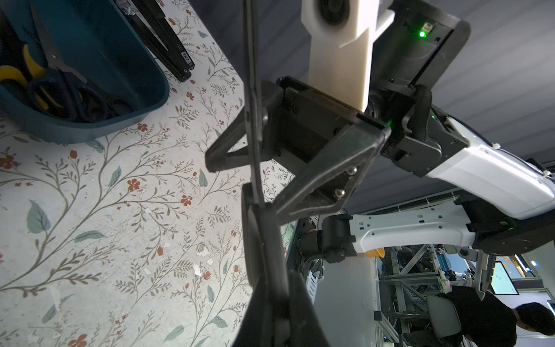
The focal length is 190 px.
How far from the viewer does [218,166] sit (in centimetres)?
13.7

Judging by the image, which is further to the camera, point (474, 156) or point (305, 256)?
point (305, 256)

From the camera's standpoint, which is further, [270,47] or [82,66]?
[270,47]

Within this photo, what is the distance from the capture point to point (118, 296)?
8.72 inches

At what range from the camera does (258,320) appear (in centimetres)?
6.4

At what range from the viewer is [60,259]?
0.650 feet

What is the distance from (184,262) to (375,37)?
1.076ft

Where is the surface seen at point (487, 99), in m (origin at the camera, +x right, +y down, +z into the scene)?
(0.529, -0.174, 0.488)

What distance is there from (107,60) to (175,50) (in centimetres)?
10.7

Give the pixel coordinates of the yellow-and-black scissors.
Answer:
(18, 72)

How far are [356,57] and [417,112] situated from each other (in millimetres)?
108

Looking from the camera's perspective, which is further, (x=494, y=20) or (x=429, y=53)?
(x=494, y=20)

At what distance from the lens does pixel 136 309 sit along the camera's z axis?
0.754 feet

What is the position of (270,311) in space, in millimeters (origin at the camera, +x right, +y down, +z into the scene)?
(-3, 47, 71)

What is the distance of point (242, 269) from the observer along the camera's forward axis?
357mm

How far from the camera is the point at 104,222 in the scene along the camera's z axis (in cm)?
23.4

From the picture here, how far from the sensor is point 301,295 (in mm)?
76

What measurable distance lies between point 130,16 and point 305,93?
39.2 centimetres
